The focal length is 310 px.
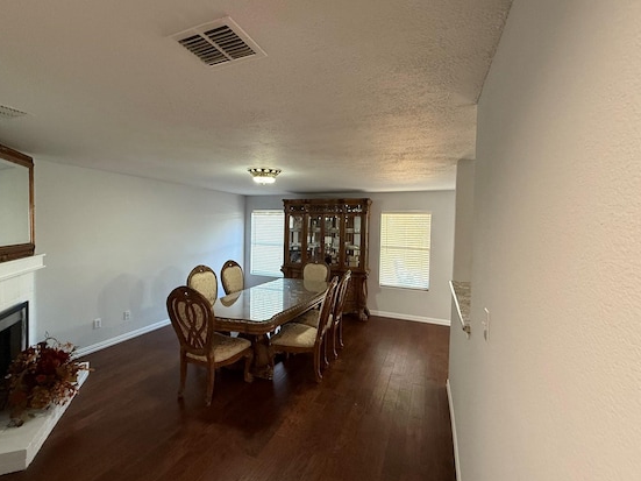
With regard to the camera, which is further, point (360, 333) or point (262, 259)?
point (262, 259)

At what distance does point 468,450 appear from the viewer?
1582 mm

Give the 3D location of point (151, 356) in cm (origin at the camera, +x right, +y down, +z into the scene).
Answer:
(-198, 136, 363)

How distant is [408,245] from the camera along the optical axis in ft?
17.6

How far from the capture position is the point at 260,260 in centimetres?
643

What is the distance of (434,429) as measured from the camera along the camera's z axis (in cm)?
251

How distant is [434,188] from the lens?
4.83 metres

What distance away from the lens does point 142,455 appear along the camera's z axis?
6.79ft

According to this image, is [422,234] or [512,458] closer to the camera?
[512,458]

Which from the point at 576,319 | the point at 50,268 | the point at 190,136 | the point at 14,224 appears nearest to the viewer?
the point at 576,319

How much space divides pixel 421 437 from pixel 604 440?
2.32 metres

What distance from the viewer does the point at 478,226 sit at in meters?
1.56

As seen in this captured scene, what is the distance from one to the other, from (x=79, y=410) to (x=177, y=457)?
1119mm

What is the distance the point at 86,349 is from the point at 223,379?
6.03ft

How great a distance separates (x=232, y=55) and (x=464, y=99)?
1122 mm

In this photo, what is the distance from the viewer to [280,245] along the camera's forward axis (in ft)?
20.6

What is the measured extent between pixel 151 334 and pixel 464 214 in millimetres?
4245

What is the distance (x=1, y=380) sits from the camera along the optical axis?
234 centimetres

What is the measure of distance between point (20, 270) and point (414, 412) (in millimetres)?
3539

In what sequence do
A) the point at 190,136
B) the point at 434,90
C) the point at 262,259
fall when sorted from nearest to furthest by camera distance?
1. the point at 434,90
2. the point at 190,136
3. the point at 262,259

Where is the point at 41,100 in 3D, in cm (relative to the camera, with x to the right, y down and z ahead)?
(-146, -73, 156)

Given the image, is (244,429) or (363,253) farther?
(363,253)

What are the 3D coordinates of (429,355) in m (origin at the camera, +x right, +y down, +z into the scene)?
(1.32, 1.39, 3.92)
